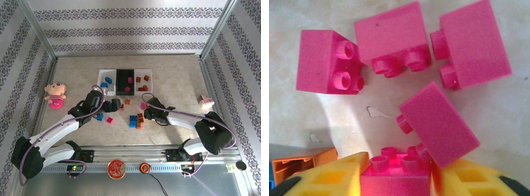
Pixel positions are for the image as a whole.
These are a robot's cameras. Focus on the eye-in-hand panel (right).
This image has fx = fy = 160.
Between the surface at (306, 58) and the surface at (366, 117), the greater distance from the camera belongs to the surface at (366, 117).
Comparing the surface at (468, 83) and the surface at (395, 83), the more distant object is the surface at (395, 83).
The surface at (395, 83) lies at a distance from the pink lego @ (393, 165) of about 49 mm.
